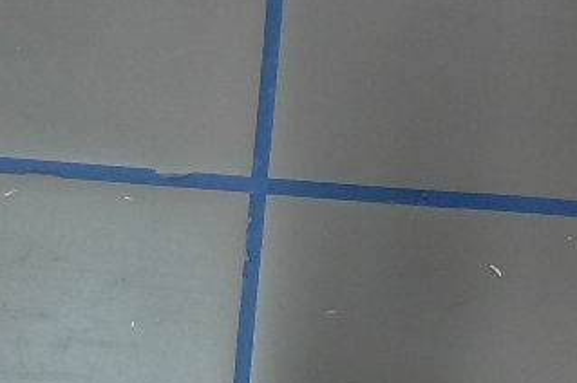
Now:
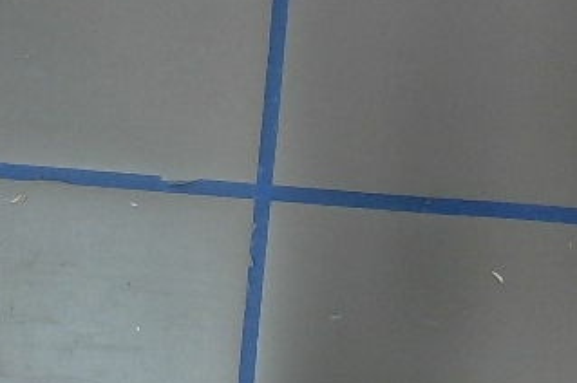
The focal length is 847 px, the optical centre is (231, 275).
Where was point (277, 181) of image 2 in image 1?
[273, 174]
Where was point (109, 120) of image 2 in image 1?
[102, 113]
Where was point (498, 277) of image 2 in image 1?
[496, 271]
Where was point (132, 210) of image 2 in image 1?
[126, 204]
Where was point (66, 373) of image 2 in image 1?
[60, 369]
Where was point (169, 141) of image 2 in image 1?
[163, 135]
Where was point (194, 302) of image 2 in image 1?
[189, 297]
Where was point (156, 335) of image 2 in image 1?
[151, 330]
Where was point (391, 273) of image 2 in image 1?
[388, 267]
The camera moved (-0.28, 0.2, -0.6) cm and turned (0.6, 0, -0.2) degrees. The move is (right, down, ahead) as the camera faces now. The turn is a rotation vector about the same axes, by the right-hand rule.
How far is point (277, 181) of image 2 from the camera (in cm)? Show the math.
In image 1: (273, 174)
Lens distortion: small
Corrected for the turn = (273, 174) rotated by (-0.6, 0, 0.2) degrees = (273, 183)
Parallax in x = 273 - 277 = -4 px, too small to triangulate
Depth by eye ≈ 51.9 cm
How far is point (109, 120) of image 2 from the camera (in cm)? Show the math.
In image 1: (102, 113)
Lens distortion: small
Corrected for the turn = (102, 113) rotated by (-0.6, 0, 0.2) degrees = (103, 122)
Parallax in x = 103 - 109 = -6 px, too small to triangulate
Depth by eye ≈ 52.1 cm
